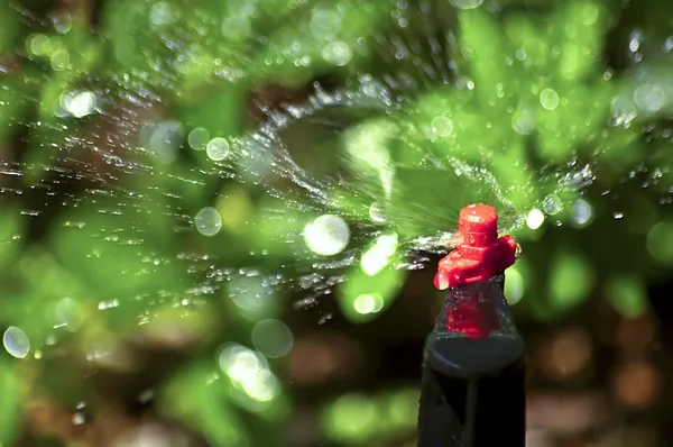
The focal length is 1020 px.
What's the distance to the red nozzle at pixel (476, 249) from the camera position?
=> 15.6 cm
